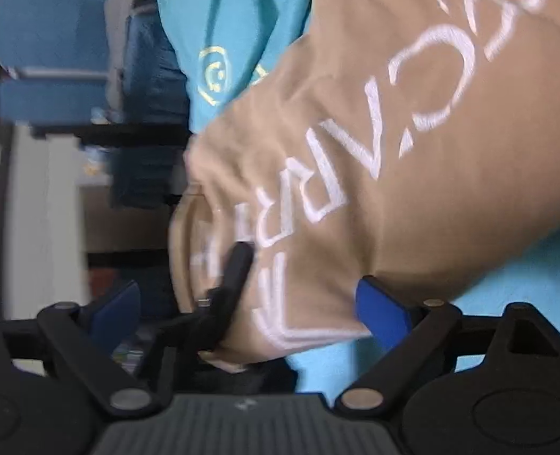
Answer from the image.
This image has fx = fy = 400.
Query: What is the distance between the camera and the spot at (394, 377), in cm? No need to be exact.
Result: ~7 cm.
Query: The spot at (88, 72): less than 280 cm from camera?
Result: Yes.
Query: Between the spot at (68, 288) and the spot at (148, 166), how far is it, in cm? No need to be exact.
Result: ~74 cm.
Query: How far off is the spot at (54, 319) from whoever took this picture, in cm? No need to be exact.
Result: ~8 cm.
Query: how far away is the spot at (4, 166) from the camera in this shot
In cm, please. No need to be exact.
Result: ~70 cm.
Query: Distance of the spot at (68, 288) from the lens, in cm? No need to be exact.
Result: ~67 cm.
